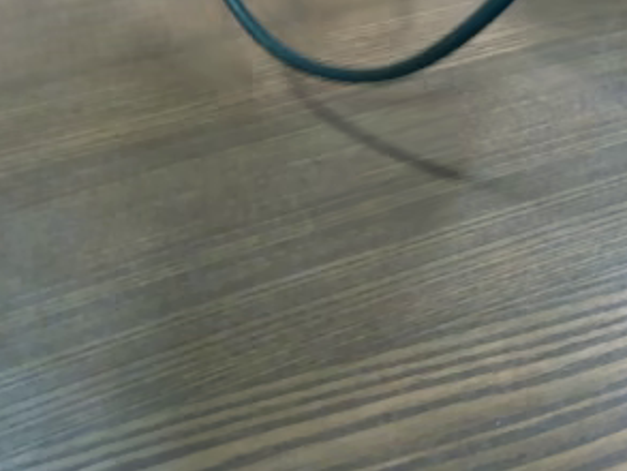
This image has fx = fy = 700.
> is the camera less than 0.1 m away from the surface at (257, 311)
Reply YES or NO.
NO
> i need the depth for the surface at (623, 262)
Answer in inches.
The surface at (623, 262) sits about 9.8 in away.
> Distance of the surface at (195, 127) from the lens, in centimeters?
29.4 cm, roughly.
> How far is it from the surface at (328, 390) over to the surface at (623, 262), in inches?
I'd say 4.6 in.
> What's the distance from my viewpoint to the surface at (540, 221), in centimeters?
Estimated at 26.0 cm.
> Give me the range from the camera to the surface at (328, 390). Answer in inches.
It's 8.9 in away.
